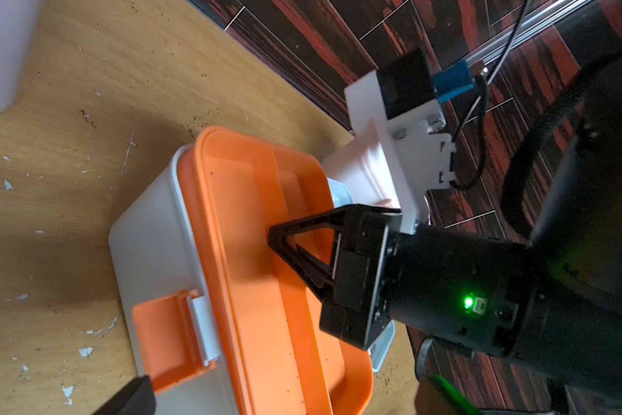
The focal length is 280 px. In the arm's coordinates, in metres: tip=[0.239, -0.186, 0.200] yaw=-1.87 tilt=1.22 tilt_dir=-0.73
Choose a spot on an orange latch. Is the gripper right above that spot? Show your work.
Orange latch: pixel (171, 338)
Where the gripper would land: (86, 403)
Gap right in the picture: about -0.009 m (measured parallel to the ground, though from here the point appears right of the landing spot)
Gap up in the picture: about 0.023 m
Picture right, in the arm's axes = (cos(yaw), sin(yaw)) = (cos(-1.87), sin(-1.87)) = (-0.295, -0.956)
Picture up, in the arm's axes = (-sin(yaw), cos(yaw)) = (0.956, -0.295)
Move = gap right * picture right + gap up * picture up = -0.009 * (-0.295, -0.956) + 0.023 * (0.956, -0.295) = (0.025, 0.002) m
Goal = tip + move = (0.239, -0.186) + (0.025, 0.002) = (0.264, -0.184) m
Distance to move = sqrt(0.025^2 + 0.002^2) = 0.025 m
Lined up (within 0.02 m)? 0.025 >= 0.02, so no
